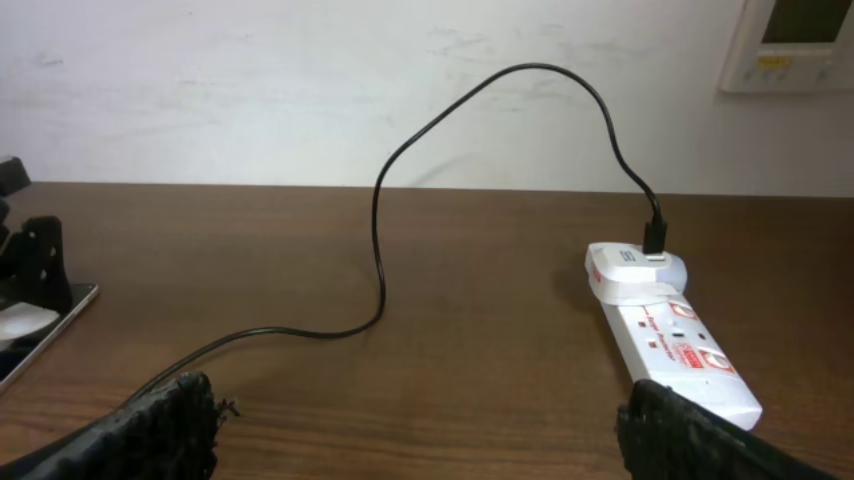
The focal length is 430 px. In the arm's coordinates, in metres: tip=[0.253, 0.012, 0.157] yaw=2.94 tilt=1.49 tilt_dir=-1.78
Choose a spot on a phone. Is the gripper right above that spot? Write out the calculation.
Phone: pixel (22, 348)
Where the gripper would land: below the picture
Offset right in the picture ≈ -0.322 m
Offset up in the picture ≈ 0.189 m
Picture right, in the arm's axes = (cos(yaw), sin(yaw)) = (cos(2.94), sin(2.94)) = (-0.980, 0.200)
Picture up, in the arm's axes = (-sin(yaw), cos(yaw)) = (-0.200, -0.980)
Move = offset right × picture right + offset up × picture up = -0.322 × (-0.980, 0.200) + 0.189 × (-0.200, -0.980) = (0.278, -0.250) m
New position = tip + move = (0.253, 0.012) + (0.278, -0.250) = (0.531, -0.238) m
Length of the move = √(0.278² + (-0.250)²) = 0.374 m
Lined up (within 0.02 m)? 0.374 ≥ 0.02, so no
